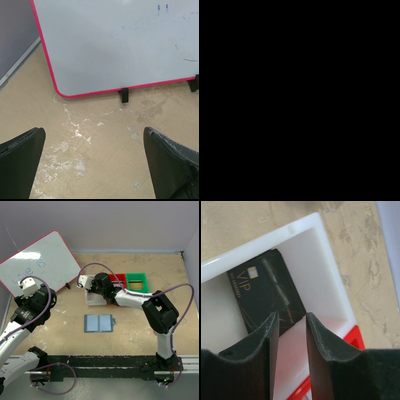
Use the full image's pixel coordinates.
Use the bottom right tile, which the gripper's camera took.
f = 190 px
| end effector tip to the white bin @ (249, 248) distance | 5.9 cm |
